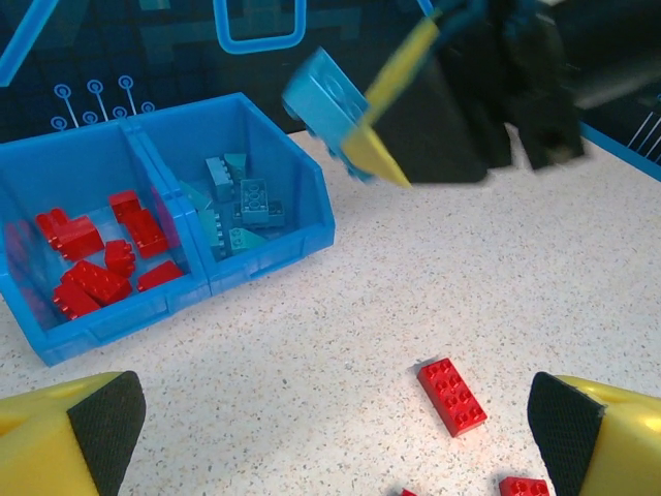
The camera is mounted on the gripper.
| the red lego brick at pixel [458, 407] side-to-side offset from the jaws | Right 11 centimeters. |
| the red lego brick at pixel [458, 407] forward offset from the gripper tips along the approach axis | 19 centimeters. |
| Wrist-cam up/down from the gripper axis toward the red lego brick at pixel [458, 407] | Down. |
